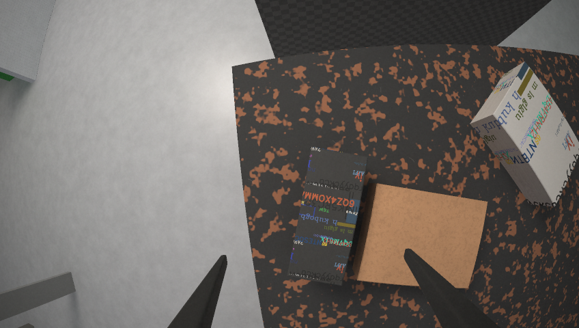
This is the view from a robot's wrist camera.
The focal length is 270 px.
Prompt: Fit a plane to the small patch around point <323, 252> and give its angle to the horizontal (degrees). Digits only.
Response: 0

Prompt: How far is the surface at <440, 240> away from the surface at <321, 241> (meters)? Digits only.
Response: 0.109

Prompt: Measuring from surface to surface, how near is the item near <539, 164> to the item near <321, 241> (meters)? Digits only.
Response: 0.134

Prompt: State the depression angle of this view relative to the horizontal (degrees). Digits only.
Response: 83

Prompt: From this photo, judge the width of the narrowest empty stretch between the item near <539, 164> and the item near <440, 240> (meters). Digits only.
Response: 0.060

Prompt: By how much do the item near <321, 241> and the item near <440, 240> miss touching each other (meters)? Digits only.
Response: 0.014

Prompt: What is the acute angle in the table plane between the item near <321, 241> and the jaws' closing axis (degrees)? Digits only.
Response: 79

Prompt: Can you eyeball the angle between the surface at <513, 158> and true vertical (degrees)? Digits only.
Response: 0

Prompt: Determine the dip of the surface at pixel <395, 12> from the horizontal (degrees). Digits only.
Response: 90

